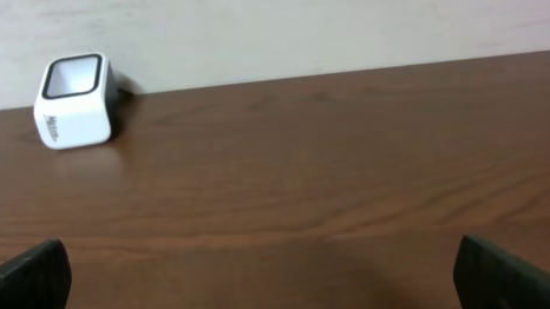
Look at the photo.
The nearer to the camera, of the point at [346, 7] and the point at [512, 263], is the point at [512, 263].
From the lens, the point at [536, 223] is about 313 mm away.
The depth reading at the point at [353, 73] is 589 mm.
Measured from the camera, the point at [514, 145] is 400 mm away.
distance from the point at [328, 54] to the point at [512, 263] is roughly 531 mm
